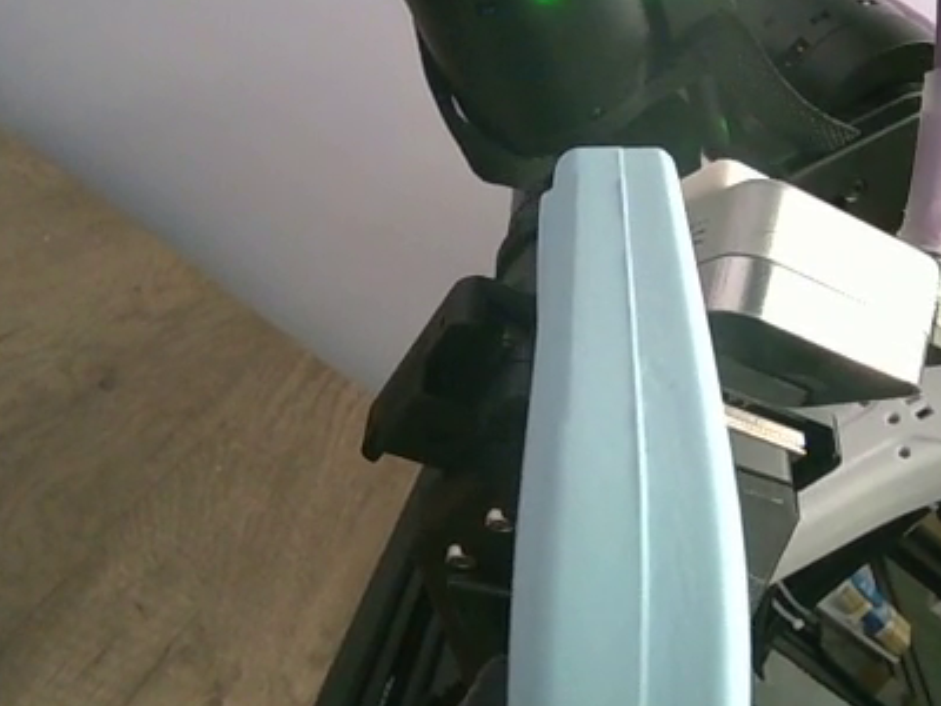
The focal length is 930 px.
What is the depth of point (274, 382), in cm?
64.8
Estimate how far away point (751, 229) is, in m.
0.14
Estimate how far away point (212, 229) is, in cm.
72.9
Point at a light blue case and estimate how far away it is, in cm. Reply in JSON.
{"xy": [629, 662], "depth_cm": 5.8}
